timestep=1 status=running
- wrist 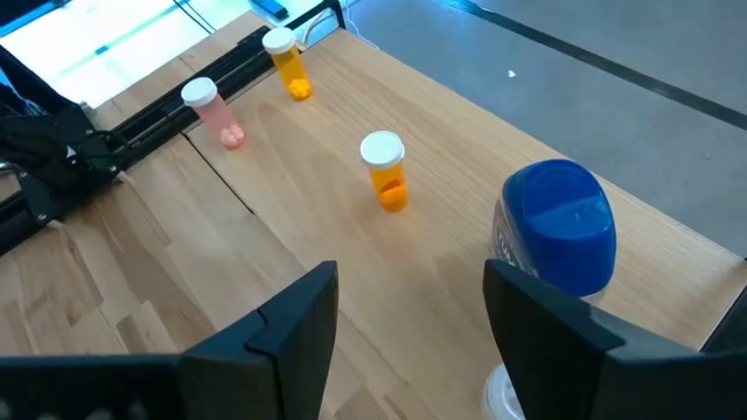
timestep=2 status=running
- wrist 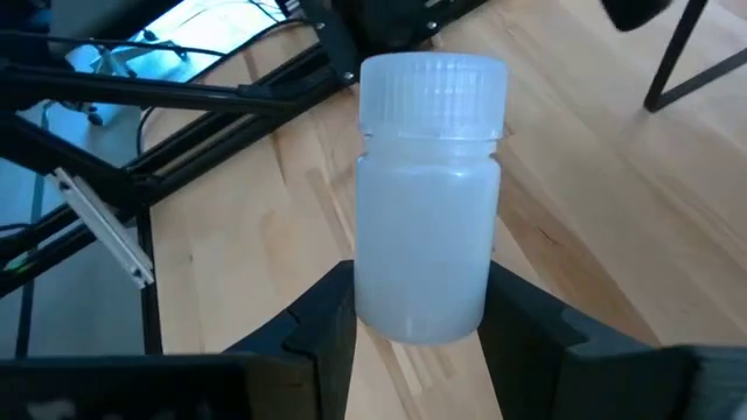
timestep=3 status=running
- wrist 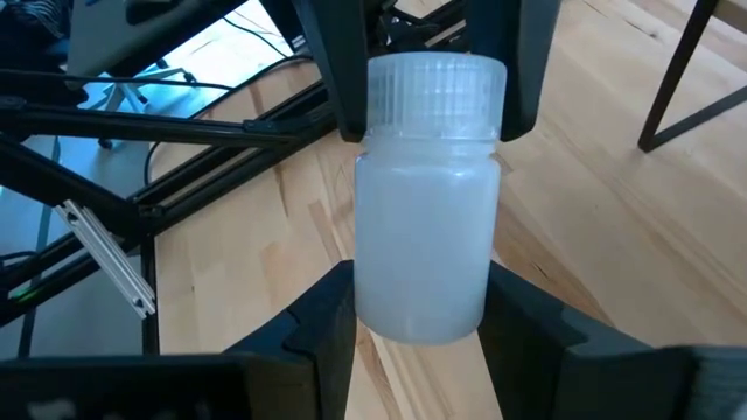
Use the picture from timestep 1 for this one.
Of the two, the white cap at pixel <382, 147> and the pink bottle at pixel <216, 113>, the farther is the pink bottle.
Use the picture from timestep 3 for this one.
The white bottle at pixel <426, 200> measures 3 cm across.
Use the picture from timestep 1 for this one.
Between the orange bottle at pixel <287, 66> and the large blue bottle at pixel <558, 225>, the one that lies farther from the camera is the orange bottle.
